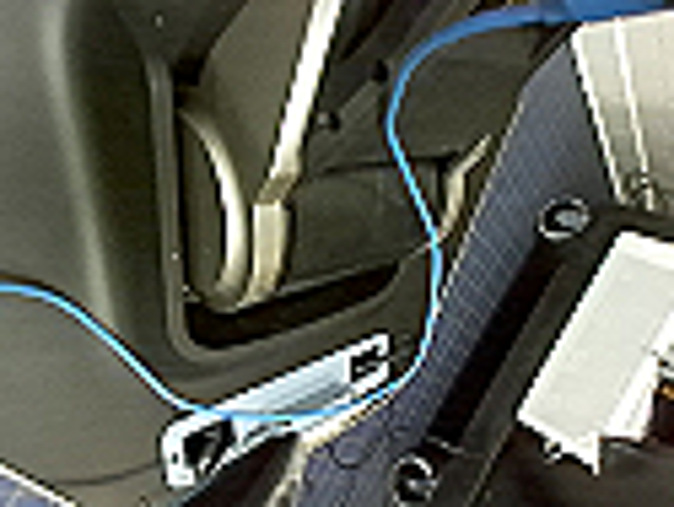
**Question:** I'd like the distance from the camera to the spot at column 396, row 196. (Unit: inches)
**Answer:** ~11.8 in

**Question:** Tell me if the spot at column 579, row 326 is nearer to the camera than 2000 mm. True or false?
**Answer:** true

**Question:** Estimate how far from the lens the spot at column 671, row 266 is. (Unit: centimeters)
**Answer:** ~109.4 cm

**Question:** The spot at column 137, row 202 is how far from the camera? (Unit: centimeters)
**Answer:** ~27.1 cm

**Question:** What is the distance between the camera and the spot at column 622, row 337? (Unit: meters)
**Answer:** ~1.083 m

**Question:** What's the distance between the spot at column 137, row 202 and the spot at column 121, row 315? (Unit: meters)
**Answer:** ~0.073 m

